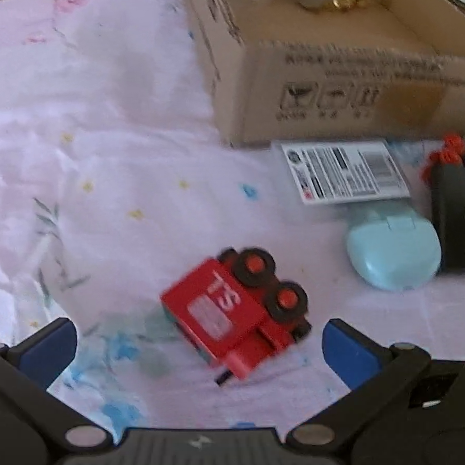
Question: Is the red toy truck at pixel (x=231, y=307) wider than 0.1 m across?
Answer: no

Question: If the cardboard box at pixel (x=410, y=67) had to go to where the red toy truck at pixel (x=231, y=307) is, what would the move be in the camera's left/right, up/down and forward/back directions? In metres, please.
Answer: left 0.113 m, down 0.127 m, back 0.038 m

